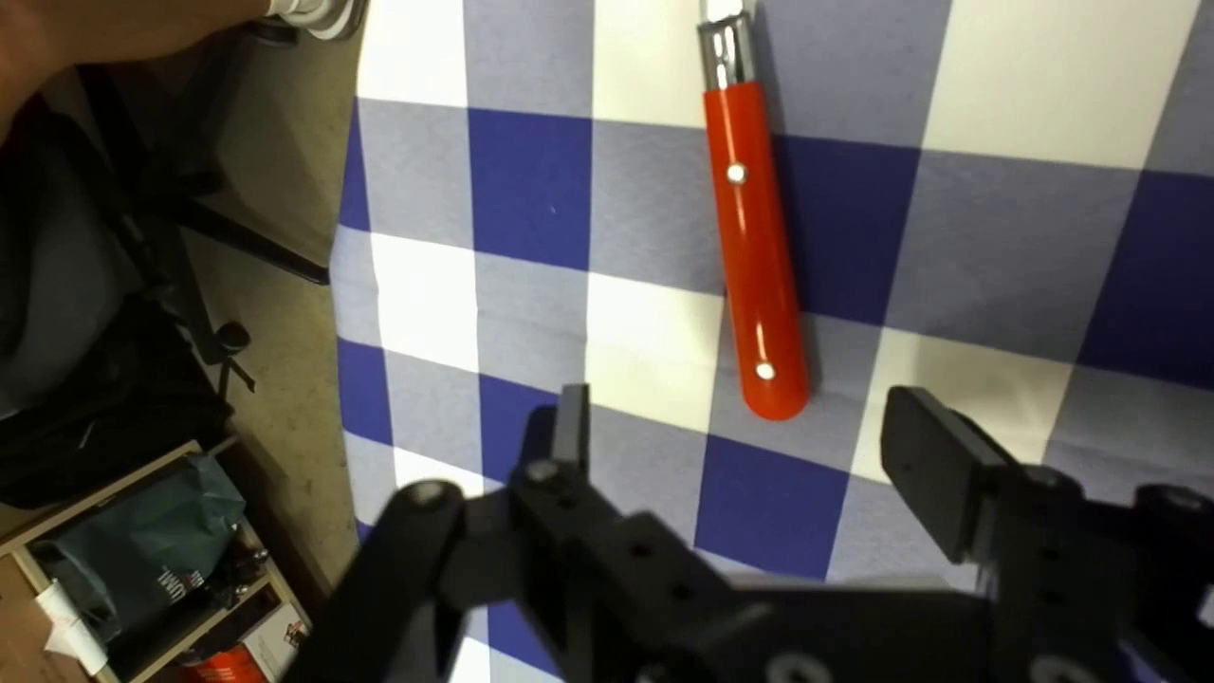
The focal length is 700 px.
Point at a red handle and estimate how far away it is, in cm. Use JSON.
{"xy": [759, 256], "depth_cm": 16.8}
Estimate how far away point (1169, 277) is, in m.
0.143
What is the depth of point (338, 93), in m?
1.146
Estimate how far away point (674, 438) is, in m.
0.214
